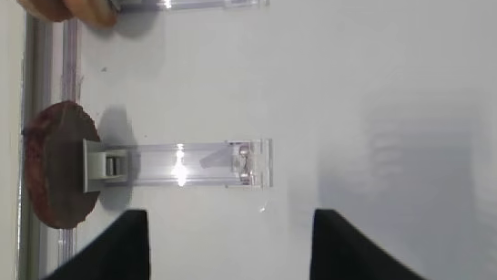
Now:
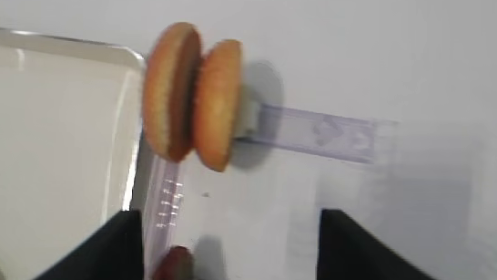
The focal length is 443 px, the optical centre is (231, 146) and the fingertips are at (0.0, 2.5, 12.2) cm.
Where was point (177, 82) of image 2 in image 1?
out of view
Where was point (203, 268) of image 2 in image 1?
[112, 137]
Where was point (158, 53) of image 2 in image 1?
out of view
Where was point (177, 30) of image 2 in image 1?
out of view
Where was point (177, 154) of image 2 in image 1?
[44, 6]
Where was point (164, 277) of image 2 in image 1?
[45, 116]
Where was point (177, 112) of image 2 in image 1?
out of view
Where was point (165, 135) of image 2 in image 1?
out of view
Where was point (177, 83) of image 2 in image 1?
out of view
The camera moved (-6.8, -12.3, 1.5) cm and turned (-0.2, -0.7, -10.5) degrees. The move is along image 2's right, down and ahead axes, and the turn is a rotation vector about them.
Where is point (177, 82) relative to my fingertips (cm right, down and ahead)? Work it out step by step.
In image 1: out of view, so can't triangulate
Estimated depth ≈ 26.9 cm
Right of the camera = (x - centre x) · depth / focal length = (177 - 231) · 26.9 / 443 = -3.3 cm
Down from the camera = (y - centre y) · depth / focal length = (82 - 146) · 26.9 / 443 = -3.9 cm
From the fingertips = (right, down, depth) - fingertips = (-3.3, -3.9, 26.9) - (0.0, 2.5, 12.2) = (-3.3, -6.4, 14.7) cm
Would closing now pinch that exact spot? no
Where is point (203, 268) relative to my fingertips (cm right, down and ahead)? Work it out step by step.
In image 1: (112, 137)
Lens distortion: small
Without the rotation = (112, 137) rotated by (0.2, 0.7, 10.5) degrees = (121, 115)
Shift in y = 115 - 268 = -153 px
Pixels from centre = 115 - 146 = -31 px
Depth = (focal length · move down - pixels from centre · move ahead) / shift = (443 · (-12.3) - (-31) · 1.5) / (-153) = (-5448.9 - (-46.5)) / (-153) = -5402.4 / (-153) = 35.3 cm
Right of the camera = (x - centre x) · depth / focal length = (203 - 231) · 35.3 / 443 = -2.2 cm
Down from the camera = (y - centre y) · depth / focal length = (268 - 146) · 35.3 / 443 = 9.7 cm
From the fingertips = (right, down, depth) - fingertips = (-2.2, 9.7, 35.3) - (0.0, 2.5, 12.2) = (-2.2, 7.2, 23.1) cm
Would closing now pinch that exact spot? no
